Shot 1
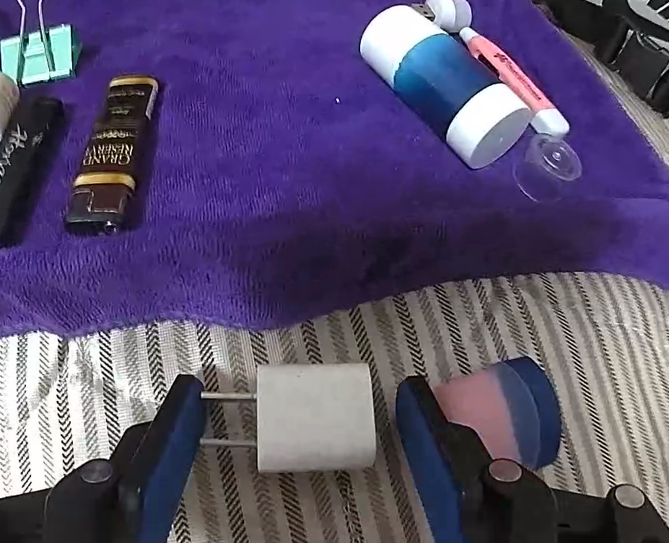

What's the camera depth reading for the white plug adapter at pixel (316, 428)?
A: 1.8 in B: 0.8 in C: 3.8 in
C
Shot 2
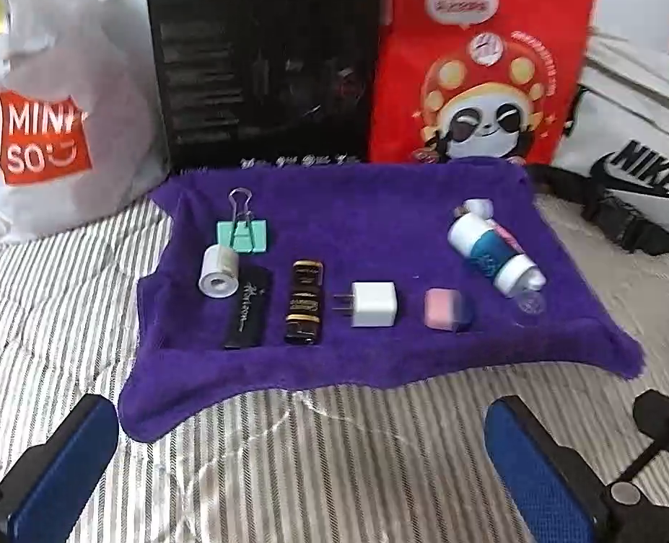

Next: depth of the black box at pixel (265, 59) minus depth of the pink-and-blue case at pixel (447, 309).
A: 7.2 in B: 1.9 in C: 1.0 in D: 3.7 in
B
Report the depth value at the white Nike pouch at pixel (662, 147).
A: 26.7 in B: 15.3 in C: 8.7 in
B
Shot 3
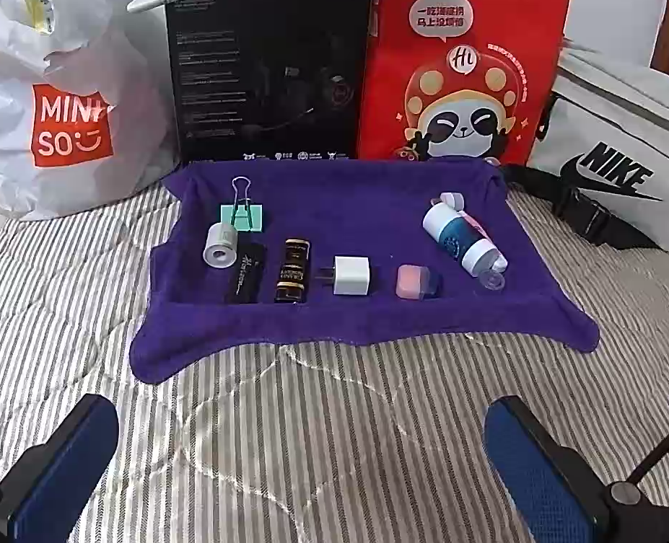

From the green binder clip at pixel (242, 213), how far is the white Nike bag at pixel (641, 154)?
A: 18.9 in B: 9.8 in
A
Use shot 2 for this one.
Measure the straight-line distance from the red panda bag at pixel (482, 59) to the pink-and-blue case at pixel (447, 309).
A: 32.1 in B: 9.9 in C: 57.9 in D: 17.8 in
B
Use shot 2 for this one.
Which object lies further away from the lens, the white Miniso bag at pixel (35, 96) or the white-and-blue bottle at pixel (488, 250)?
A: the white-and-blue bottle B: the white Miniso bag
A
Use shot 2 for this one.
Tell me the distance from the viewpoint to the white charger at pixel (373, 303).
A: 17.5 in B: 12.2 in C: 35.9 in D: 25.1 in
B
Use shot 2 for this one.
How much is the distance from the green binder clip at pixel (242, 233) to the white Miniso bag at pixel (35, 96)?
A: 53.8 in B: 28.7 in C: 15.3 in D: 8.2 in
D
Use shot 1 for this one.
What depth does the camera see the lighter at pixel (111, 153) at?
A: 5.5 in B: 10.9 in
A
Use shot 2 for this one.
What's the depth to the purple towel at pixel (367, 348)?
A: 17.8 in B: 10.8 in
B
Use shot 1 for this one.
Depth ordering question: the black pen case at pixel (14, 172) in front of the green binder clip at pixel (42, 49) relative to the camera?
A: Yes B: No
A
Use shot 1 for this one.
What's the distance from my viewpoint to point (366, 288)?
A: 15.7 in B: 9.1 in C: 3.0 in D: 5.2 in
D
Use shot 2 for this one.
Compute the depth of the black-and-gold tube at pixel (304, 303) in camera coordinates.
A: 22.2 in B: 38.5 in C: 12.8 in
C
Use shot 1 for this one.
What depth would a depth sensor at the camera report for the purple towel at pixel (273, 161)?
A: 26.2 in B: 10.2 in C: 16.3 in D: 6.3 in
D
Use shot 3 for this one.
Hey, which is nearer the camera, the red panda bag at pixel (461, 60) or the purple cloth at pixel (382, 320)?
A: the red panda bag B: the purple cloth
B
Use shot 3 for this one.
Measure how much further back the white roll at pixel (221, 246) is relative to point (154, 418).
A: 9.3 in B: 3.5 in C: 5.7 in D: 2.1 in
B
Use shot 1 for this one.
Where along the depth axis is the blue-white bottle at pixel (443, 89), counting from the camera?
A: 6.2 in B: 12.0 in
A
